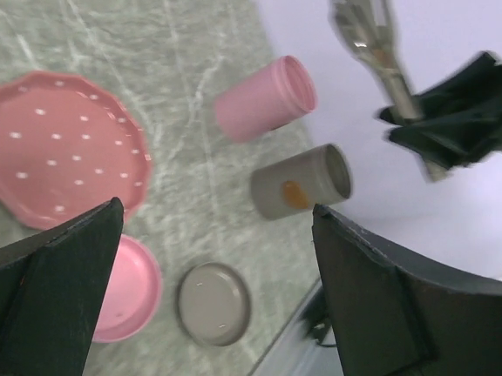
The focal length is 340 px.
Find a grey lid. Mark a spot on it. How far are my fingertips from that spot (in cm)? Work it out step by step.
Where the fingertips would meet: pixel (216, 209), depth ≈ 14.9 cm
Grey lid: pixel (214, 298), depth ≈ 48.6 cm
Ahead = object depth − fingertip depth = 48.6 − 14.9 = 33.7 cm
Right of the fingertips ≈ -1.5 cm
Down from the fingertips ≈ 16.7 cm
Total distance = √(ahead² + right² + down²) = √(33.7² + (-1.5)² + 16.7²) = 37.6 cm
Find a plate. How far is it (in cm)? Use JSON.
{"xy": [61, 145], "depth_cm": 38.7}
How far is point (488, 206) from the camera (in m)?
0.762
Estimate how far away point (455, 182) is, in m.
0.786
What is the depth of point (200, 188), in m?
0.547
